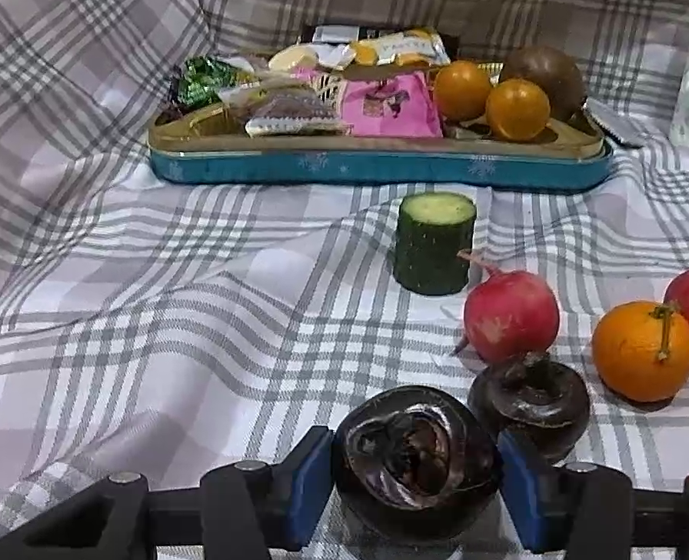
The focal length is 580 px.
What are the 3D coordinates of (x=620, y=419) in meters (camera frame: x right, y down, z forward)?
(0.103, 0.052, 0.193)

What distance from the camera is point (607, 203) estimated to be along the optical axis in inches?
12.10

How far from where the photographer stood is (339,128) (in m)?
0.33

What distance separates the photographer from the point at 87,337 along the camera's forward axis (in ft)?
0.69

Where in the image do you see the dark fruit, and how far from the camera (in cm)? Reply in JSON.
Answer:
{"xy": [418, 477], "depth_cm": 12.9}

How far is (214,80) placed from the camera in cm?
38.6

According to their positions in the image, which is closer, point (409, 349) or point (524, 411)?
point (524, 411)

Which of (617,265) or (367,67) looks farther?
(367,67)

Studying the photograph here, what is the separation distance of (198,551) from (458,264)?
161mm

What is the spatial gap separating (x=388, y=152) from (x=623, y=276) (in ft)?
0.49

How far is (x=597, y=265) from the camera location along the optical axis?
27.0cm

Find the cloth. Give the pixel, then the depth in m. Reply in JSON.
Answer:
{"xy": [106, 341], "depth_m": 0.204}

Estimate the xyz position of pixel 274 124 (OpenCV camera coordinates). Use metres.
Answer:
(-0.041, -0.087, 0.315)

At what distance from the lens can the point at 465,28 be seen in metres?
0.48

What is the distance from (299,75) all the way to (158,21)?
15.7 centimetres

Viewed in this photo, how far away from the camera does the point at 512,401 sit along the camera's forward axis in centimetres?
17.7

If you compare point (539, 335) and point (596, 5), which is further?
point (596, 5)

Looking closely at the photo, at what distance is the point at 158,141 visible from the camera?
347 mm

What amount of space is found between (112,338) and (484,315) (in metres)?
0.14
